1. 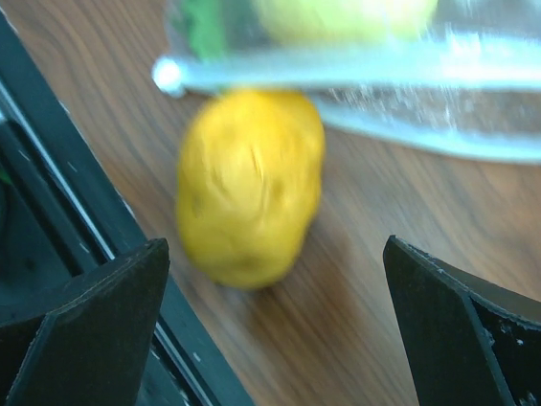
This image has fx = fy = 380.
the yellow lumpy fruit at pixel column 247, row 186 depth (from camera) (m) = 0.141
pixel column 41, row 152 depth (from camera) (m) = 0.217
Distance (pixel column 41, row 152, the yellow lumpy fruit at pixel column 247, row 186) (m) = 0.146
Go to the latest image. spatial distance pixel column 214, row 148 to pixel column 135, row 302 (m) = 0.062
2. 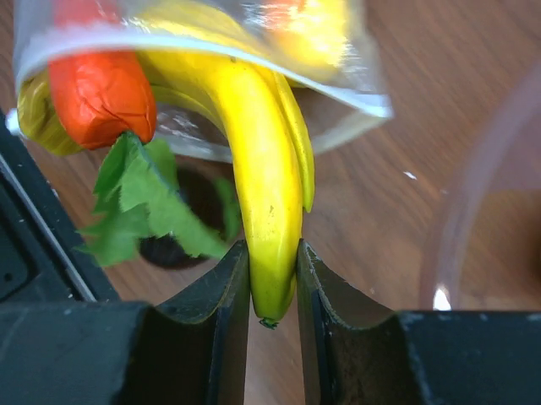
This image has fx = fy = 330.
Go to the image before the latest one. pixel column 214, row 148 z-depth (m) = 0.145
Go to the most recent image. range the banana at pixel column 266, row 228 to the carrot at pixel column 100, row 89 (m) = 0.089
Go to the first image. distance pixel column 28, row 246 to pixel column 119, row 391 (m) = 0.133
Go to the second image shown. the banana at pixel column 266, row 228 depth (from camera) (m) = 0.132
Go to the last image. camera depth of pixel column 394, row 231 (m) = 0.241
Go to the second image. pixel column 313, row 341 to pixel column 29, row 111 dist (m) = 0.168
